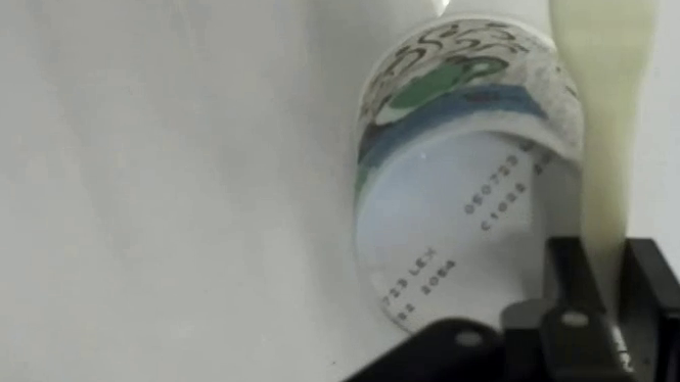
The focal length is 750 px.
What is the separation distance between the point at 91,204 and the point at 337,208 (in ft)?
0.31

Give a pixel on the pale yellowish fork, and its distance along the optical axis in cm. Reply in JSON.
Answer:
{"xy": [607, 35], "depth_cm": 15.8}

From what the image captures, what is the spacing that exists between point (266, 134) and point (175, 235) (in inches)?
2.19

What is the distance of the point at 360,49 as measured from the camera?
0.27m

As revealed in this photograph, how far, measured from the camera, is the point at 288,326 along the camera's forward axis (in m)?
0.31

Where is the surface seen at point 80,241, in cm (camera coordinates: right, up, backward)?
(-9.9, -2.0, -31.2)

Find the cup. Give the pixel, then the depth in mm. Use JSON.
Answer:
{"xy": [457, 233], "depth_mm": 167}

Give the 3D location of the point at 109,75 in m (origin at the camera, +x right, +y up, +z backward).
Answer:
(-0.081, 0.042, -0.290)

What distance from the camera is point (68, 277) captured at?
31.8 cm

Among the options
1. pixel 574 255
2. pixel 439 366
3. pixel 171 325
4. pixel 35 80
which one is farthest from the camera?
pixel 171 325

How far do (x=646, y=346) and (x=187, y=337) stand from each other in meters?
0.22

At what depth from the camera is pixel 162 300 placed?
314mm

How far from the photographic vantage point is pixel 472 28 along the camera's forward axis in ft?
0.81

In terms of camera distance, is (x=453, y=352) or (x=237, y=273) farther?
(x=237, y=273)

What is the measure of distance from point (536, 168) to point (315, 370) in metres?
0.18

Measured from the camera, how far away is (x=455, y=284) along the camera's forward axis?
0.567ft

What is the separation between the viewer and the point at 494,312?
17.4 cm

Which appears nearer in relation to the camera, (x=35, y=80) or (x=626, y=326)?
(x=626, y=326)

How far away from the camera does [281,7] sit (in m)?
0.27
